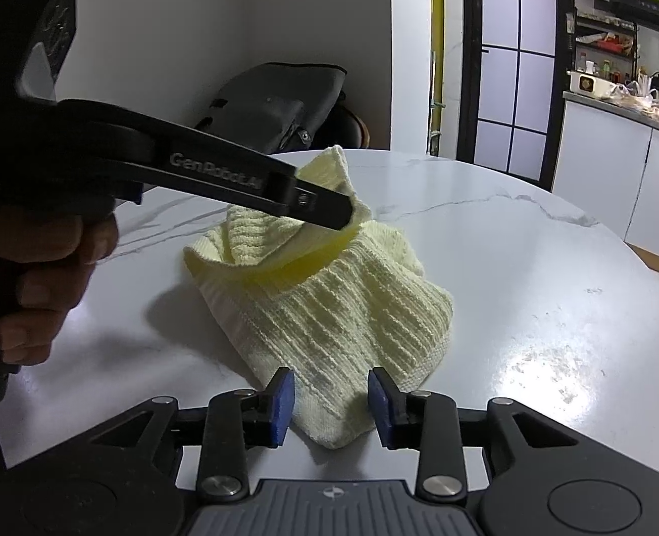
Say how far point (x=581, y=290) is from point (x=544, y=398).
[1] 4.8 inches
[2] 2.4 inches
[1]
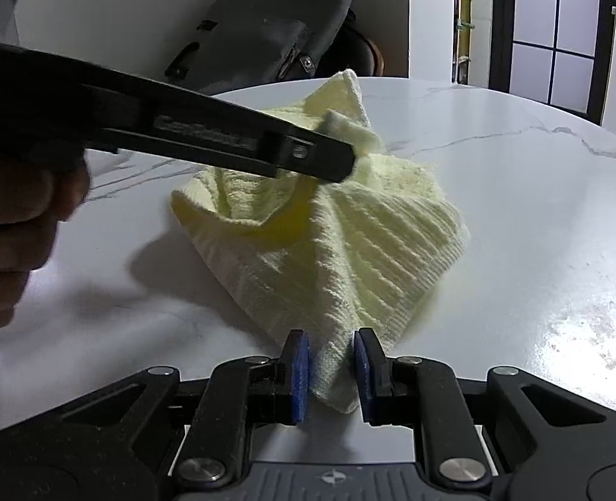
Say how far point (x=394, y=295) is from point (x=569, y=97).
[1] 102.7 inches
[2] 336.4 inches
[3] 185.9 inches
[1]
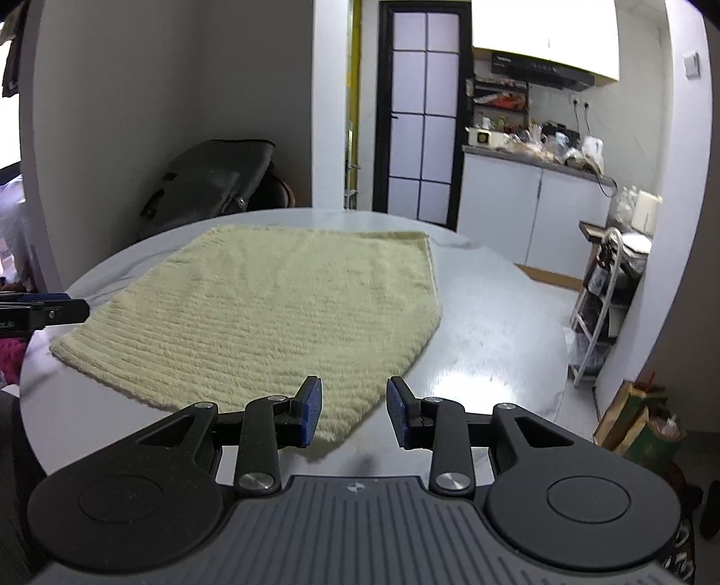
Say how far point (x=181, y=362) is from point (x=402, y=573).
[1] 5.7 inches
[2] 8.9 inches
[2]
